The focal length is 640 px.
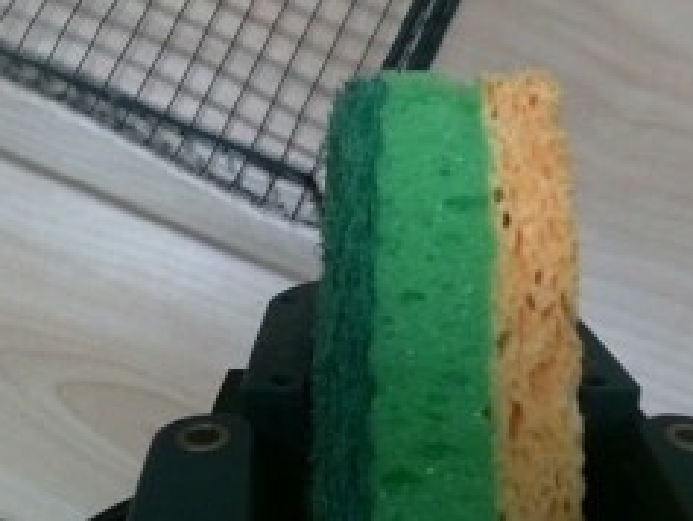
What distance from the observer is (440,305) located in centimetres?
6.4

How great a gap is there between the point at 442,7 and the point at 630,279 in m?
0.13

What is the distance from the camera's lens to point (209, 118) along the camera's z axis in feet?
0.82

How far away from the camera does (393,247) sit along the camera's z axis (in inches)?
2.57

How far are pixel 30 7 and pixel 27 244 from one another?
9.8 cm

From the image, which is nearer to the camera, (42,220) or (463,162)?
(463,162)

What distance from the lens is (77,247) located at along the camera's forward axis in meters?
0.24

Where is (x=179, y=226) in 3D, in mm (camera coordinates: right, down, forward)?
(-63, -12, 243)

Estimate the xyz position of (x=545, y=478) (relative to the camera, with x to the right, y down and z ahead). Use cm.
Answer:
(2.0, 2.2, 6.3)

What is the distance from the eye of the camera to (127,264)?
0.790 feet

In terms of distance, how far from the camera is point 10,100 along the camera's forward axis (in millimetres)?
257

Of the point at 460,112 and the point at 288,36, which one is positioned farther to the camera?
the point at 288,36

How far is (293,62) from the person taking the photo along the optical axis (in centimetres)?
25.3

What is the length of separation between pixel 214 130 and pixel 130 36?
0.05 metres

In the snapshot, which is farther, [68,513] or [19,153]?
[19,153]

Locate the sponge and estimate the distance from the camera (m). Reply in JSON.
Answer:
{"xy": [428, 349], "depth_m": 0.063}

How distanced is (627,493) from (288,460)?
0.04 m

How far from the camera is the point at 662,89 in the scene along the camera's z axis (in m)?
0.24
